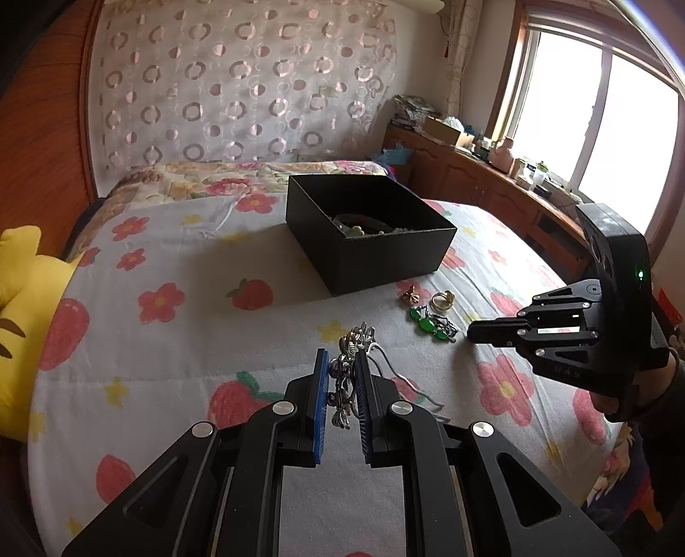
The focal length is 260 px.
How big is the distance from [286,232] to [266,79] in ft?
6.014

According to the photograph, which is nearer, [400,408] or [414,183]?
[400,408]

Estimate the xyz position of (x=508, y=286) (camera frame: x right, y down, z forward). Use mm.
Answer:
(209, -7, 283)

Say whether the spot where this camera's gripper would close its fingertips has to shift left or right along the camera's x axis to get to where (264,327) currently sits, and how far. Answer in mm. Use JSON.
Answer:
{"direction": "left", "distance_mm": 54}

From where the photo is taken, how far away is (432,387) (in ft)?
0.548

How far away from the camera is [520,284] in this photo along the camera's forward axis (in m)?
0.294

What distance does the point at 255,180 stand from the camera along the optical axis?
1018 mm

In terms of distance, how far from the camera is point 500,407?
160mm

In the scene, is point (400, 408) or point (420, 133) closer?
point (400, 408)

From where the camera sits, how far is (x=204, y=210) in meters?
0.279

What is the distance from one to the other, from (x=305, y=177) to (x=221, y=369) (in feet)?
0.655

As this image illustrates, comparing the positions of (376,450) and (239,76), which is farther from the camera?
(239,76)

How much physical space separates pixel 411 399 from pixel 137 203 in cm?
100.6

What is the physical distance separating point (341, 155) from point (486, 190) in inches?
47.83

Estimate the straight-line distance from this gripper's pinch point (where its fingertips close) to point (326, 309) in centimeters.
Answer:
7.7

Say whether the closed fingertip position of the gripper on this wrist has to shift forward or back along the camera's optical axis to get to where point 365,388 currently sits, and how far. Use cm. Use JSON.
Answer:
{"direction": "back", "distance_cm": 4.0}

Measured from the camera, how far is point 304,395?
0.288ft

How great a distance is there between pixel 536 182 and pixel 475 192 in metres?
0.452

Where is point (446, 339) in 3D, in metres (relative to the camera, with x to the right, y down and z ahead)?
(0.085, 0.039, 0.201)

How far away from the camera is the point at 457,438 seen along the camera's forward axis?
0.069 metres

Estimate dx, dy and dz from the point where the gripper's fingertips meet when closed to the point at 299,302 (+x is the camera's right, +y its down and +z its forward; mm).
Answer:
(-33, -26, 72)

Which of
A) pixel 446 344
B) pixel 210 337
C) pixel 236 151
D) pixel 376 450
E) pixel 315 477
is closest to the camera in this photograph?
pixel 376 450

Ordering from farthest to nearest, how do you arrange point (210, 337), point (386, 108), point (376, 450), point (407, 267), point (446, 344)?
point (386, 108) → point (407, 267) → point (446, 344) → point (210, 337) → point (376, 450)

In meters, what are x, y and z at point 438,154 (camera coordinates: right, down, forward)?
(0.663, -0.943, 1.559)

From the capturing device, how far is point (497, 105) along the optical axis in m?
1.333

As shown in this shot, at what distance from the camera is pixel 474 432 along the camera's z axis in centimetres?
6.3

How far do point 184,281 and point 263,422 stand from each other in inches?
6.81
